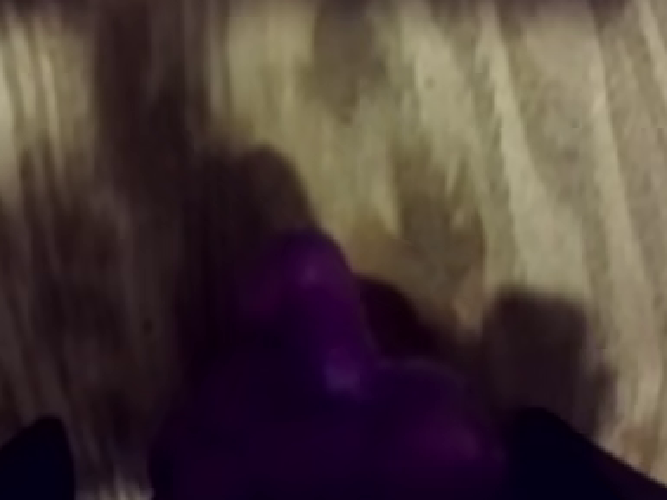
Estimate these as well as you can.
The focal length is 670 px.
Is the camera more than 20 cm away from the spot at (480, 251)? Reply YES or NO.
NO
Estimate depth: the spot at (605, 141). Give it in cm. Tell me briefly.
Estimated at 13.3 cm.
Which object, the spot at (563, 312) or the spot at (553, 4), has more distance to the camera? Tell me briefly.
The spot at (563, 312) is the more distant one.
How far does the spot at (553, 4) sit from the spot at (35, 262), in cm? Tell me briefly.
About 12.7 cm.
